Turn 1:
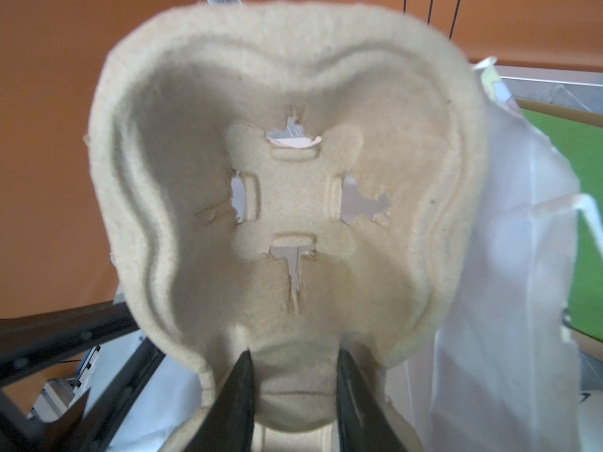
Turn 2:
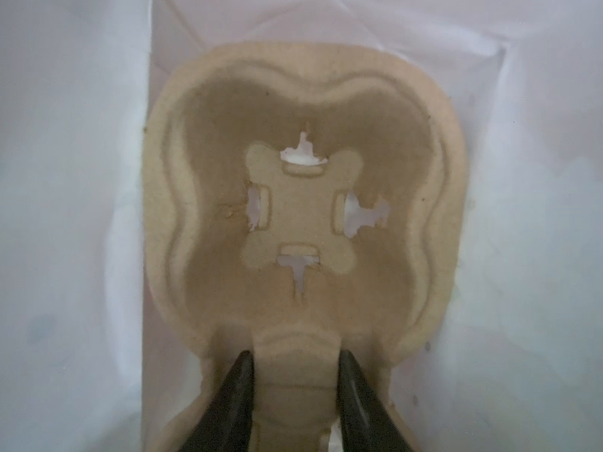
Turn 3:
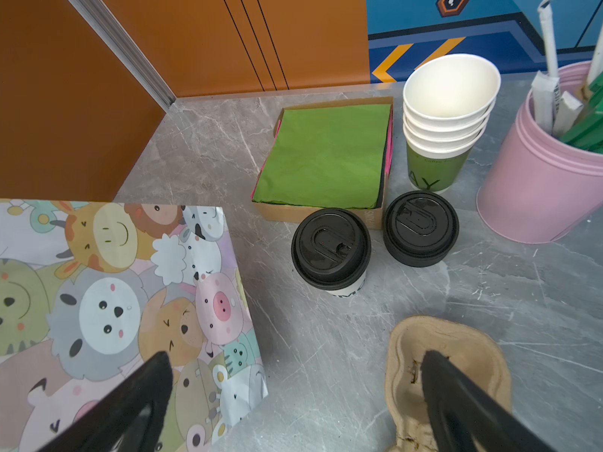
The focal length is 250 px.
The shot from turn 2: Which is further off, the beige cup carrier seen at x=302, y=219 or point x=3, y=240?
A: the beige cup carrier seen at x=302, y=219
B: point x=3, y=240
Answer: B
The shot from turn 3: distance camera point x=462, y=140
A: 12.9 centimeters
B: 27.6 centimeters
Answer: B
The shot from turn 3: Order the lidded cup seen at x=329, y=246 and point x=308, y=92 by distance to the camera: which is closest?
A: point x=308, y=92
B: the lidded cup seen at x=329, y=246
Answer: B
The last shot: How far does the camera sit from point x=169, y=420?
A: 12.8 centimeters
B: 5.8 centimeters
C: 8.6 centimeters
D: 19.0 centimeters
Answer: D
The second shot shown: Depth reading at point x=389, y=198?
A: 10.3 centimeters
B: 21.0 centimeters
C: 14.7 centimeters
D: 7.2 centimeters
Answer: A
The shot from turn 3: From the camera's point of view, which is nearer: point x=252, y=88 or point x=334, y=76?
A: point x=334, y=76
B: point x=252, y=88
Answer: A
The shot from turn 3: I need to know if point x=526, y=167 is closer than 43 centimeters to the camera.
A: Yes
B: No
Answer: A
